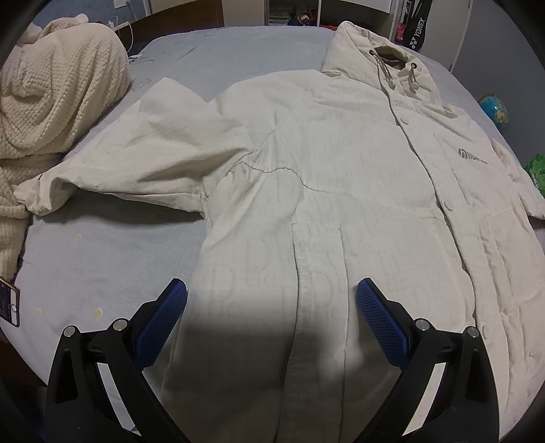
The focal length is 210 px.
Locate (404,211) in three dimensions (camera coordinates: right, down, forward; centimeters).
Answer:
(12.6, -1.0, 17.0)

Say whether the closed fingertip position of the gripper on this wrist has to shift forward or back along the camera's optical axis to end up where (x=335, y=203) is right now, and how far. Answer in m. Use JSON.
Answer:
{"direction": "forward", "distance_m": 0.035}

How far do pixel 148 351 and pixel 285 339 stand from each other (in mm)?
66

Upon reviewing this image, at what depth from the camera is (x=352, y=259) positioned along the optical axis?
0.431 feet

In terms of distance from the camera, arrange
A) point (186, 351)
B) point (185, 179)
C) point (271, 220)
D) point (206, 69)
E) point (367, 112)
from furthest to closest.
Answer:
point (206, 69), point (367, 112), point (185, 179), point (271, 220), point (186, 351)

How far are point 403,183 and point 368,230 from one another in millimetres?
92

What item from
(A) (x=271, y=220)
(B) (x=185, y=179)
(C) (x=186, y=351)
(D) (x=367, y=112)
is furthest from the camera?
(D) (x=367, y=112)

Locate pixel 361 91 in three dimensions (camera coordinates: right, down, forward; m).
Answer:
(0.138, -0.204, 0.257)

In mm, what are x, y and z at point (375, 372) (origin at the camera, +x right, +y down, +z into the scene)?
(59, 86, 86)

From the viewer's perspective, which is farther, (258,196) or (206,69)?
(206,69)

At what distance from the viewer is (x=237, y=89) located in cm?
25.1

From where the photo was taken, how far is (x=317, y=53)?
0.436 m

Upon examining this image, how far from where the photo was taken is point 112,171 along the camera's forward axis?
5.95 inches

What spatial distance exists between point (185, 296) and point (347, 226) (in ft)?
0.395

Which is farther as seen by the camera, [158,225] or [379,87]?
[379,87]

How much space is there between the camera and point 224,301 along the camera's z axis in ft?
0.323

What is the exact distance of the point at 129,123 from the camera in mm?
195

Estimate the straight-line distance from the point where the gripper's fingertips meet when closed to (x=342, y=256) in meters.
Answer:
0.048

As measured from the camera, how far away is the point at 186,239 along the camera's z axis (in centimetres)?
17.6

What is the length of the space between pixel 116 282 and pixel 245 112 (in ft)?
0.778

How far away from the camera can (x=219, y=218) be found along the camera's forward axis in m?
0.135

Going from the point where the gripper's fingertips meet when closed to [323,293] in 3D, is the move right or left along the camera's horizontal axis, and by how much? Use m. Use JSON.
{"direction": "right", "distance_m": 0.030}

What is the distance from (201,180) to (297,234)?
0.320 feet

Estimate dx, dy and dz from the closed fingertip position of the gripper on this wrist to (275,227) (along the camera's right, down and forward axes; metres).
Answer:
(0.002, -0.032, 0.003)

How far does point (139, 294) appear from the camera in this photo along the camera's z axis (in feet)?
0.489

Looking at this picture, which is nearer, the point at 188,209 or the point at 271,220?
the point at 271,220
